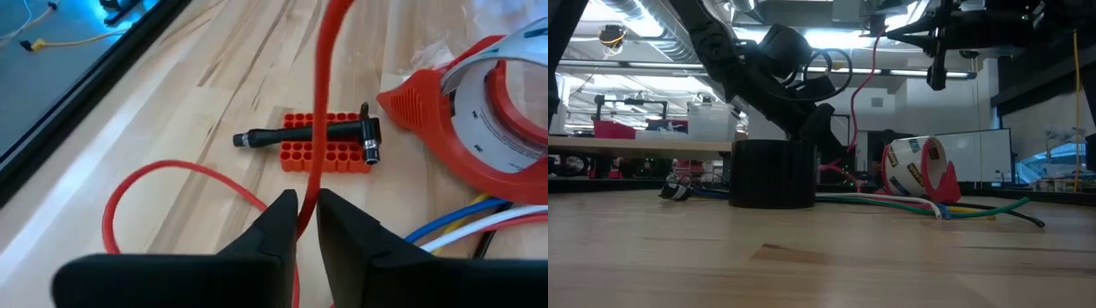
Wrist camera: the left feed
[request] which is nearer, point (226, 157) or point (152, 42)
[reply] Point (226, 157)
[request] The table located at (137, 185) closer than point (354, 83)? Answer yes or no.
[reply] Yes
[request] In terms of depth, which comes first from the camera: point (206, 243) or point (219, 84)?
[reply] Point (206, 243)
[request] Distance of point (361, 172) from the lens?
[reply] ~195 millimeters
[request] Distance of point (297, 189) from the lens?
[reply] ~195 millimeters
